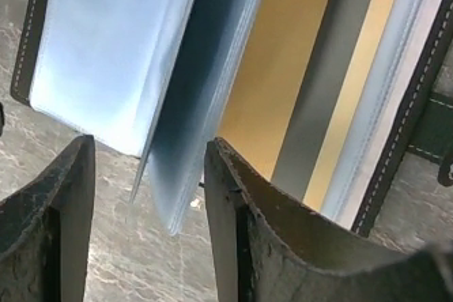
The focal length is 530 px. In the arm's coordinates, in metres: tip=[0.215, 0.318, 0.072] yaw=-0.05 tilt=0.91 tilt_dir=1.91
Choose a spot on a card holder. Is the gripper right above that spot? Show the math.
Card holder: pixel (316, 49)
Going straight down, the gripper lands at: (170, 140)
Error right in the picture ≈ 0.038 m
Error up in the picture ≈ 0.028 m
Picture right, in the arm's axes = (cos(yaw), sin(yaw)) = (cos(-0.05), sin(-0.05)) = (0.999, -0.050)
Picture up, in the arm's axes = (-sin(yaw), cos(yaw)) = (0.050, 0.999)
Move = error right × picture right + error up × picture up = 0.038 × (0.999, -0.050) + 0.028 × (0.050, 0.999) = (0.039, 0.026) m
Target = tip + move = (0.215, 0.318) + (0.039, 0.026) = (0.254, 0.344) m
Distance to move = √(0.039² + 0.026²) = 0.047 m
Lined up (within 0.02 m)? 0.047 ≥ 0.02, so no
